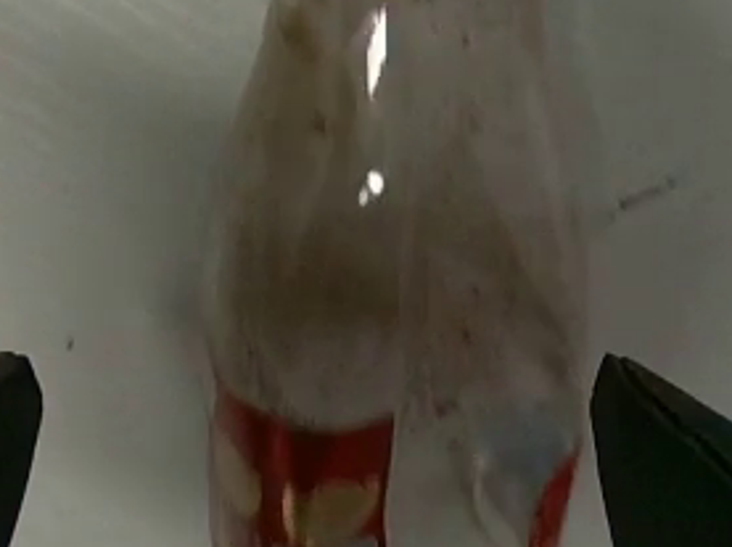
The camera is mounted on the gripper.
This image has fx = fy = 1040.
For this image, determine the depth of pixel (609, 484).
0.142 meters.
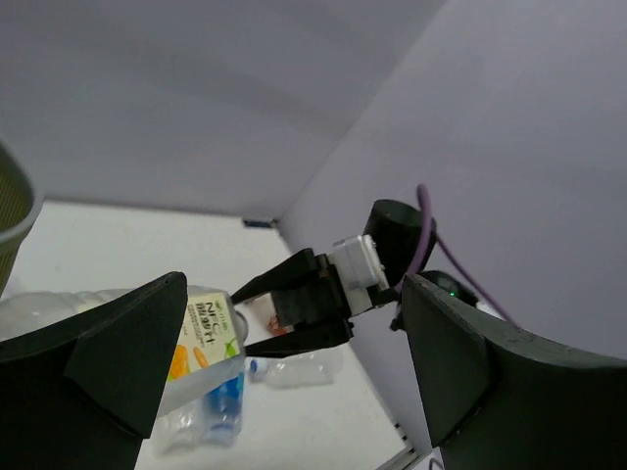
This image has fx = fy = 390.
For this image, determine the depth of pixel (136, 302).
0.109 meters.
